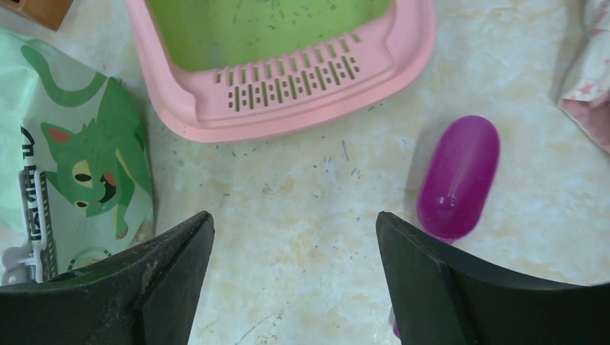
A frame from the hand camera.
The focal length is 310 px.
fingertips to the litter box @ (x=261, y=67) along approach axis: 17.6 cm
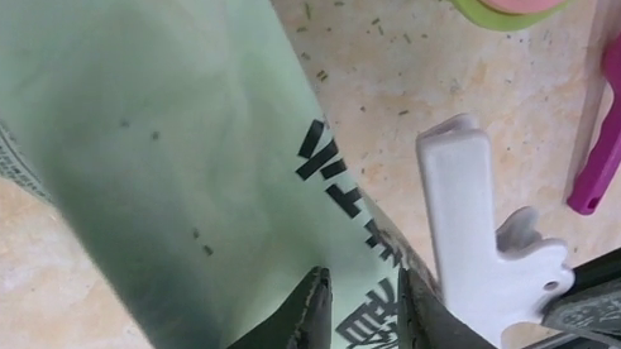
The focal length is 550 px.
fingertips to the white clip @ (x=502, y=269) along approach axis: 2.2 cm
